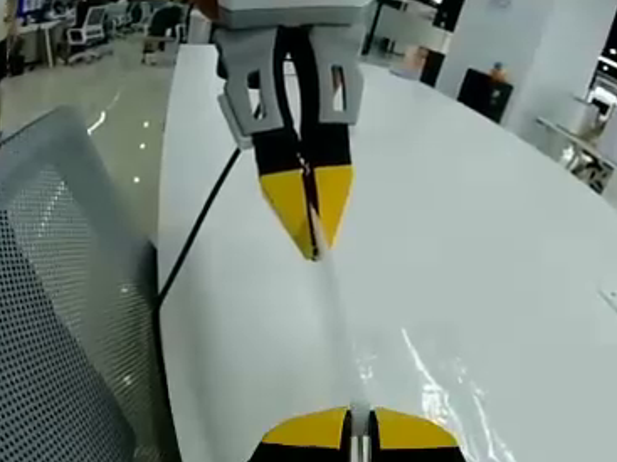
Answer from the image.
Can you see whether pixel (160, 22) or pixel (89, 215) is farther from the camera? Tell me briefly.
Pixel (160, 22) sits farther back.
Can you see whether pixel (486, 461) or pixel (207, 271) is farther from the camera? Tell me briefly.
Pixel (207, 271) sits farther back.
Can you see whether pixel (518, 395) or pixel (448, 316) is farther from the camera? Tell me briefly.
Pixel (448, 316) sits farther back.
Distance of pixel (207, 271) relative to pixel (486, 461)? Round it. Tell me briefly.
Just about 28cm.
